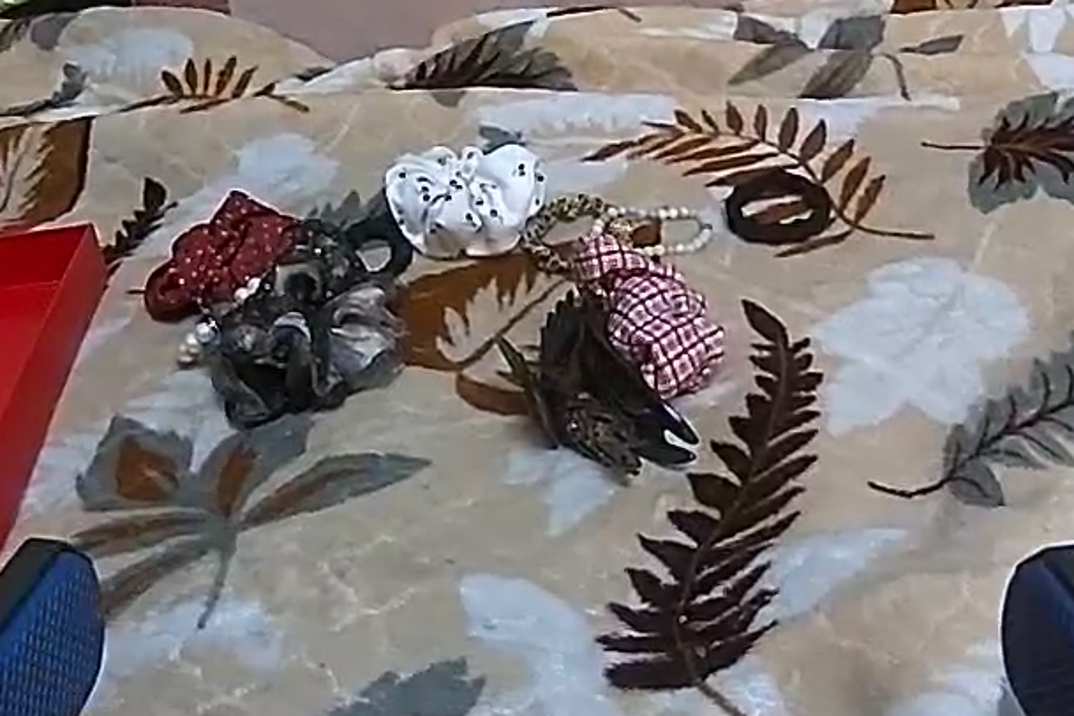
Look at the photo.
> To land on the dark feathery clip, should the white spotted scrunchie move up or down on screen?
Down
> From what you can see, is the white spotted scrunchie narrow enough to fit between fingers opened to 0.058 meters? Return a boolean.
False
